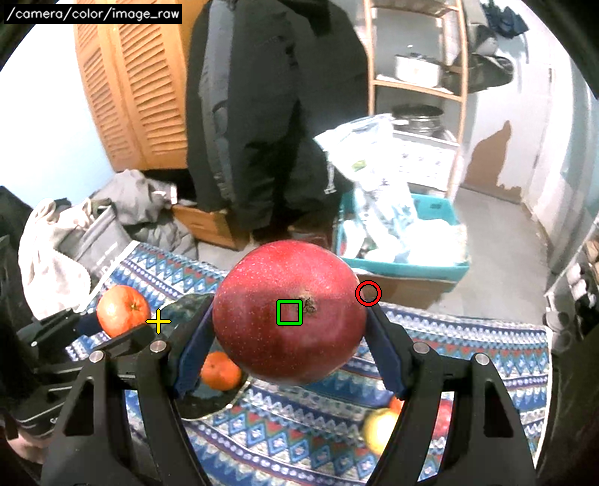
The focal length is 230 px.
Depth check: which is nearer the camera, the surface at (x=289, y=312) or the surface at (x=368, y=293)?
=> The surface at (x=289, y=312).
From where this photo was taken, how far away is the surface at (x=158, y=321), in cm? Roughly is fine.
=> 39 centimeters.
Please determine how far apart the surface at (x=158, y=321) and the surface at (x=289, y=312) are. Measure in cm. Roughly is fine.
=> 43 centimeters.
